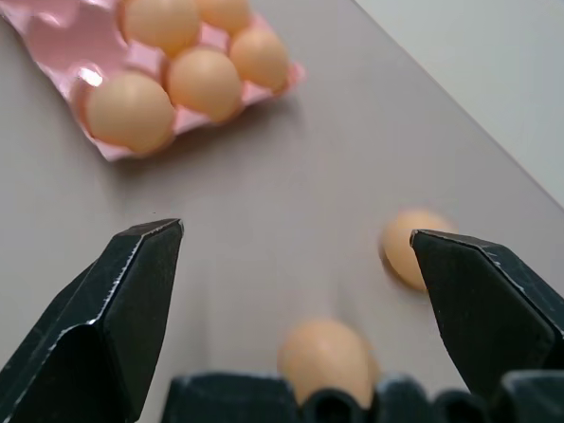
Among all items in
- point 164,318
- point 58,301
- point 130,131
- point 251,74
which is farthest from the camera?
point 251,74

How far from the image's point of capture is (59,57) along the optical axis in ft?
0.616

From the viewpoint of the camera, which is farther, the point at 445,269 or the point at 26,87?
the point at 26,87

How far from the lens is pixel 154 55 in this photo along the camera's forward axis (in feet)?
0.666

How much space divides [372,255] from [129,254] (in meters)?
0.167

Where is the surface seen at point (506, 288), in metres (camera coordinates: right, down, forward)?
(0.040, 0.014, 0.068)

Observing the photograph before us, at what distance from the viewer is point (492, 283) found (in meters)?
0.071

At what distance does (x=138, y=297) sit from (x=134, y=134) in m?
0.128

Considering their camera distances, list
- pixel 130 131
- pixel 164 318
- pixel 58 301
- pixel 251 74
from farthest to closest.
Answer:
pixel 251 74
pixel 130 131
pixel 164 318
pixel 58 301

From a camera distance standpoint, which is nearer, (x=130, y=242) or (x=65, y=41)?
(x=130, y=242)

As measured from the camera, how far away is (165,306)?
85 mm

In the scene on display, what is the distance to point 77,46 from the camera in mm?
194

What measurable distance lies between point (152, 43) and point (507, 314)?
211 millimetres

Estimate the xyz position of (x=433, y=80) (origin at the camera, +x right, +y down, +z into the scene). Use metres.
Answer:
(0.134, -0.116, 0.334)

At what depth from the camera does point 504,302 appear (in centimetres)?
6.8

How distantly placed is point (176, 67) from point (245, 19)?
0.224 ft

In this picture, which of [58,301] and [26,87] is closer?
[58,301]

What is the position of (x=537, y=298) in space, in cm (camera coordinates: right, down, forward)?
(4.4, 1.5, 6.4)

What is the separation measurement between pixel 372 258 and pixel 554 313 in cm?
15.2

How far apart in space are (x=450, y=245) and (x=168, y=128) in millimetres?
145

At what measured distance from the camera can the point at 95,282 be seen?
6.2 cm

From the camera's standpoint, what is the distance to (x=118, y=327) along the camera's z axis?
60 mm

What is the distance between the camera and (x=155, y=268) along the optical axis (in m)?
0.078
